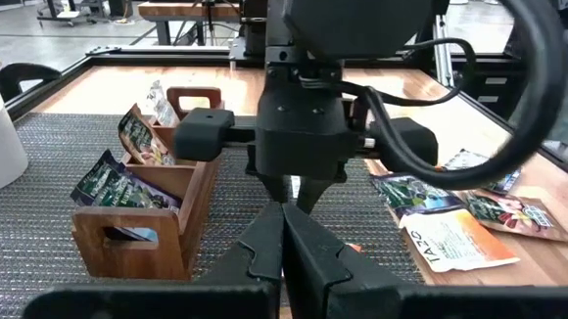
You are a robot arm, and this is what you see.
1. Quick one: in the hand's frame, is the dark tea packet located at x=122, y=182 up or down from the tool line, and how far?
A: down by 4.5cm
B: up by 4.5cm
A: down by 4.5cm
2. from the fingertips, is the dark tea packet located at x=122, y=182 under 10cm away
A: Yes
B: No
B: No
